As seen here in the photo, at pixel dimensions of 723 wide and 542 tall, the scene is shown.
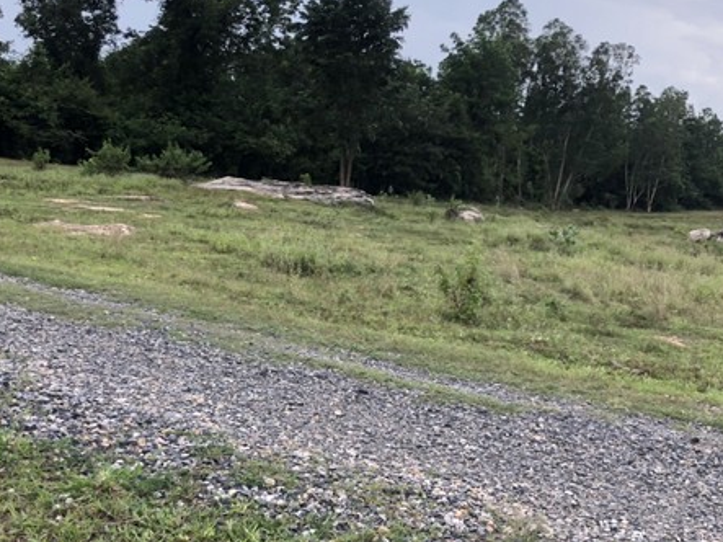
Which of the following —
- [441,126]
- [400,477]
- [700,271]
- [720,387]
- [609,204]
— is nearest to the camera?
[400,477]

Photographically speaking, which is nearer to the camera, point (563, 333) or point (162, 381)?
point (162, 381)

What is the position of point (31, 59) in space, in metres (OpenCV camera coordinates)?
(-23.93, -15.35, 50.62)

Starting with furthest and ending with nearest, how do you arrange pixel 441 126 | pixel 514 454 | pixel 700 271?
1. pixel 441 126
2. pixel 700 271
3. pixel 514 454

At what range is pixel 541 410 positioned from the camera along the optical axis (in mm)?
7394

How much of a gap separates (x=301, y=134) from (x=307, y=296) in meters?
39.6

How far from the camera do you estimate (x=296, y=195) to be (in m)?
36.1

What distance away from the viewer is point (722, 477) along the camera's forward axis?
596 cm

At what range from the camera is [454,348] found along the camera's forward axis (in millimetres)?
10300

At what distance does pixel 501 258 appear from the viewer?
65.6 feet

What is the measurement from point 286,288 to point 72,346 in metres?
6.59

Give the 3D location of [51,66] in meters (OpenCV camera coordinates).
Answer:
(-23.79, -15.72, 53.57)

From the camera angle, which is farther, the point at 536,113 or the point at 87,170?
the point at 536,113

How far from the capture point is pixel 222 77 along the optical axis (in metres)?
51.8

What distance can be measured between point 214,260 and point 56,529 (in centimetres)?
1227

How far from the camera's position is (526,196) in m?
66.8

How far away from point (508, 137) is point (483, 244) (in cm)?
3585

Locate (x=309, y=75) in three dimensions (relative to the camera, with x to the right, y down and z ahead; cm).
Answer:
(-361, -1340, 4891)

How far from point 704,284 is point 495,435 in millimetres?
14051

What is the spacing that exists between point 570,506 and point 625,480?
0.99 meters

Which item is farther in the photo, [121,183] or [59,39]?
[59,39]

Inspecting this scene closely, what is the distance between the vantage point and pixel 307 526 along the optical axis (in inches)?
155

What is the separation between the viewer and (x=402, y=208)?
37568 mm
